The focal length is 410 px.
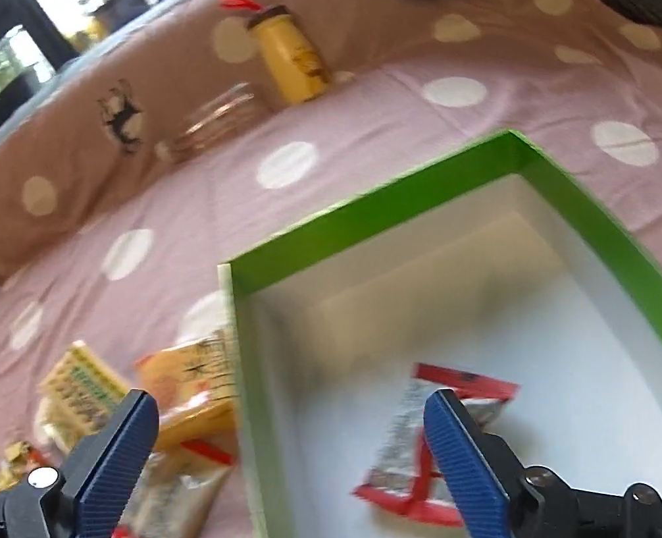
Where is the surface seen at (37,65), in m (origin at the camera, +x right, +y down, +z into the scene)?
(-0.898, -0.660, 0.909)

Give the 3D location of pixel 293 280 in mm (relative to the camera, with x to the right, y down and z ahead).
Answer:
(-24, 7, 262)

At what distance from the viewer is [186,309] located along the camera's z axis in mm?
333

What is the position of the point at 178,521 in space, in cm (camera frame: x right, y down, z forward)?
(-9.2, 15.6, 20.3)

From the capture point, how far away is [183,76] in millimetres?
502

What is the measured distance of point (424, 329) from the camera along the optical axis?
245 mm

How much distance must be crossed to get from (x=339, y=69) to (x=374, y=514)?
0.521 m

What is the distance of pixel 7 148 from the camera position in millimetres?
493

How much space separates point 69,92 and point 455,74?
55.0 cm

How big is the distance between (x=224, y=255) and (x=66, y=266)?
0.921ft

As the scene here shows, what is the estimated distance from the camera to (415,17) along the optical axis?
485 millimetres

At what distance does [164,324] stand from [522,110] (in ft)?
1.289

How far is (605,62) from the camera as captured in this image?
36.3cm

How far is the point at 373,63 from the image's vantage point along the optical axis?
49.7cm

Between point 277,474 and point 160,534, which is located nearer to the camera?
point 277,474

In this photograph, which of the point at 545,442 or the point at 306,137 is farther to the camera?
the point at 306,137

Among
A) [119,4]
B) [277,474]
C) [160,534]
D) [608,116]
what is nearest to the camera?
[277,474]

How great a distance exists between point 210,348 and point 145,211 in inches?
11.20

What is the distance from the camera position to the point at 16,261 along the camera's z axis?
1.851 feet

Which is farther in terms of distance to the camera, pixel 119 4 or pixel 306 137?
pixel 119 4

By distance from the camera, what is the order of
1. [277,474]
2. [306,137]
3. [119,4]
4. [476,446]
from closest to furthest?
[476,446], [277,474], [306,137], [119,4]

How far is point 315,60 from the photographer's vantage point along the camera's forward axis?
0.483 meters

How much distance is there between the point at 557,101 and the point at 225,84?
1.382ft
